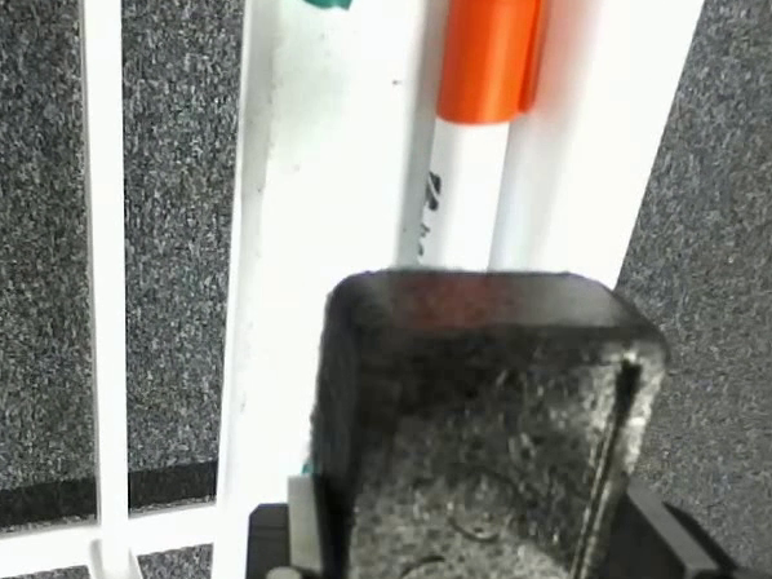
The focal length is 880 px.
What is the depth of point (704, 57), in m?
1.159
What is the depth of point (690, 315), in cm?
141.3
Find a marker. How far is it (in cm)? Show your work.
Location: (486, 87)
Endpoints: (438, 104), (516, 114)
Size in pixels = √((516 - 438)² + (114 - 104)²) = 79 px
True size ≈ 1.7 cm
Distance from the camera = focal length × true size / size in pixels = 880 × 1.7 / 79 = 18.9 cm
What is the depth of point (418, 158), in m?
0.199
